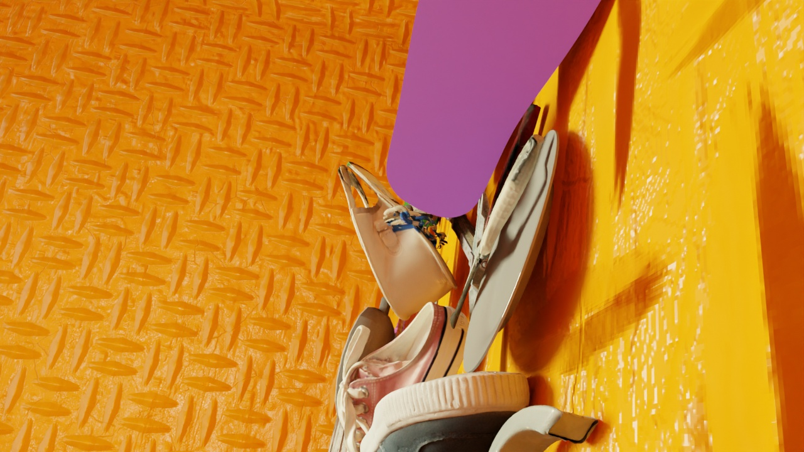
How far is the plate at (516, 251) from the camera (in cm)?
40.8
